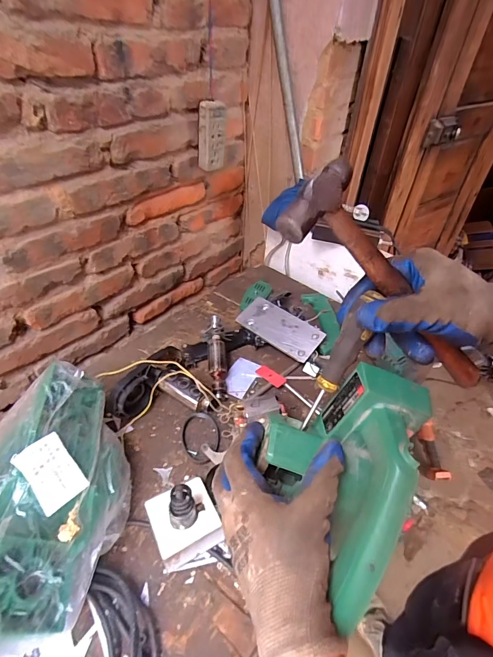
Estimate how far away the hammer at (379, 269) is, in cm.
31.2
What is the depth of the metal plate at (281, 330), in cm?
70.3
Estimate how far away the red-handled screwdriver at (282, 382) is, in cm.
62.7
